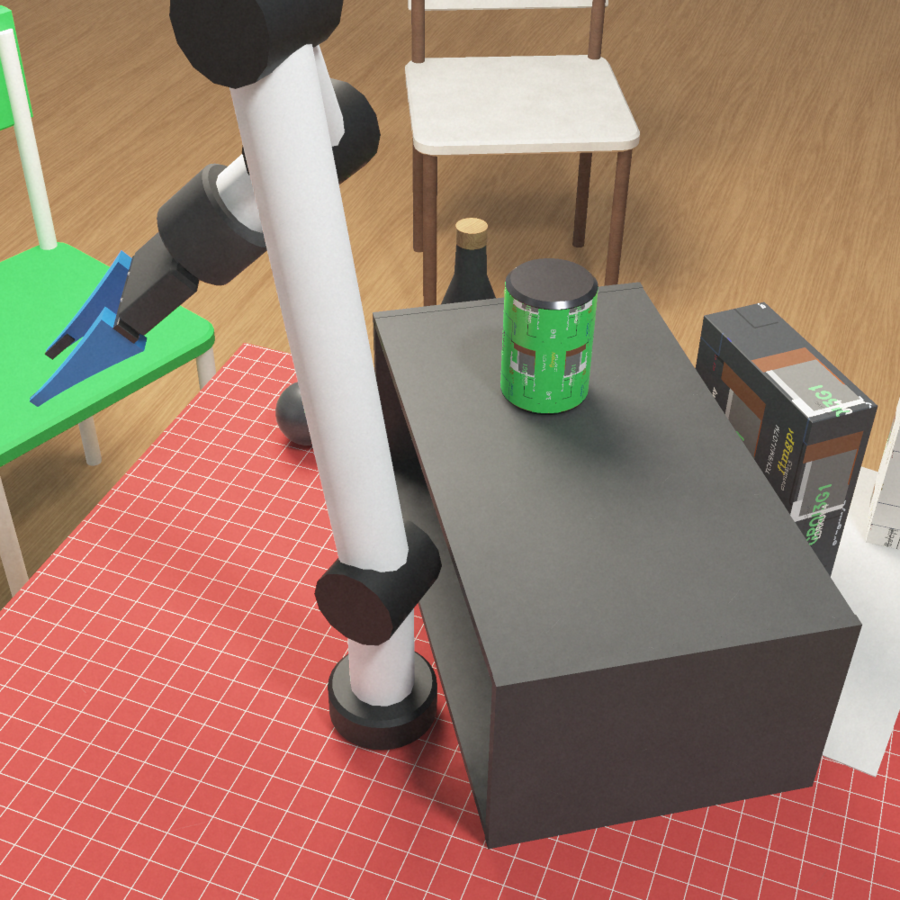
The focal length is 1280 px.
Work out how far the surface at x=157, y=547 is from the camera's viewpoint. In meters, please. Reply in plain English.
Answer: From where the picture was taken, the surface at x=157, y=547 is about 1.189 meters away.
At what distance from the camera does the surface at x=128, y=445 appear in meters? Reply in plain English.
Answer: The camera's distance to the surface at x=128, y=445 comes out to 2.434 meters.
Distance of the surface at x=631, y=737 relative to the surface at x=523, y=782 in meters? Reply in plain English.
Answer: Measured point to point, the surface at x=523, y=782 and the surface at x=631, y=737 are 0.082 meters apart.
